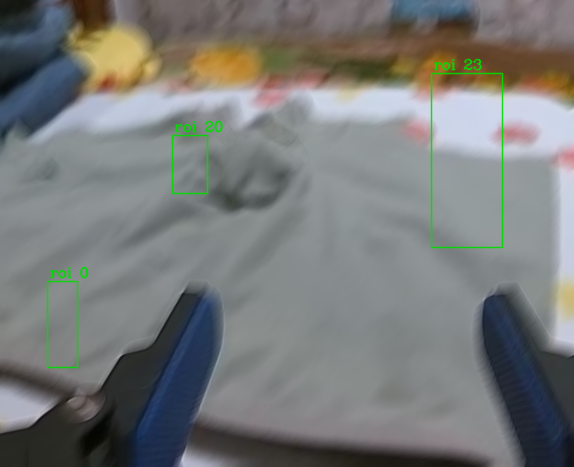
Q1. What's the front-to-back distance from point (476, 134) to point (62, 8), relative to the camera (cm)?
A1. By about 9.5 cm.

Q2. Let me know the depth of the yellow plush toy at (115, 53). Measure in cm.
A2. Roughly 124.5 cm.

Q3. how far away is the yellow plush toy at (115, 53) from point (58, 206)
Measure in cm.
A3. Around 101.6 cm, point to point.

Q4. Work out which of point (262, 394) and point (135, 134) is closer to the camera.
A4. point (262, 394)

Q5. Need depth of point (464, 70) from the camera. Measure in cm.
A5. 126.5 cm.

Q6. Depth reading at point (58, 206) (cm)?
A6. The camera is 35.5 cm from point (58, 206).

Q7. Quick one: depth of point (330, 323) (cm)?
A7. Point (330, 323) sits about 24.8 cm away.

